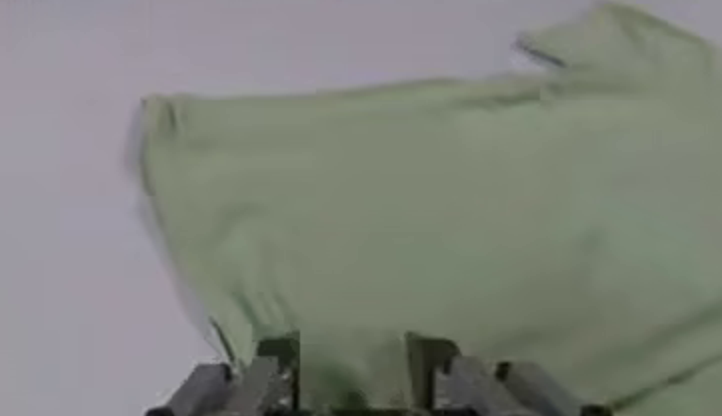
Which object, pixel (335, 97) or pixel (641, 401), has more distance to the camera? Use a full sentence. Out of pixel (335, 97) and pixel (641, 401), the one further from the camera is pixel (335, 97).
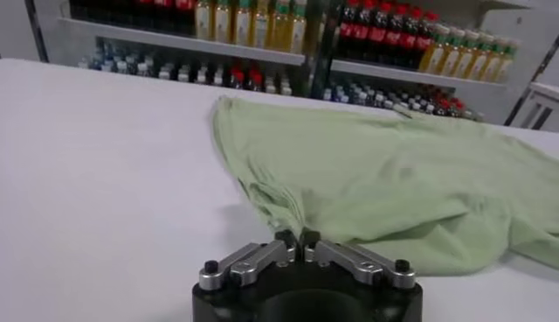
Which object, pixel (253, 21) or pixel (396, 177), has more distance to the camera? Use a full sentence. Out of pixel (253, 21) and pixel (396, 177), the one further from the camera is pixel (253, 21).
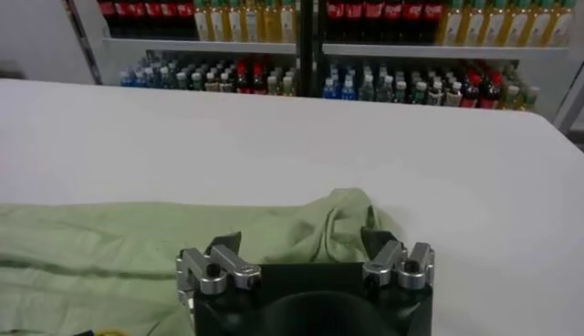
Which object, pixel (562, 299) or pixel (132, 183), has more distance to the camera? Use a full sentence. Out of pixel (562, 299) and pixel (132, 183), the one further from the camera is pixel (132, 183).
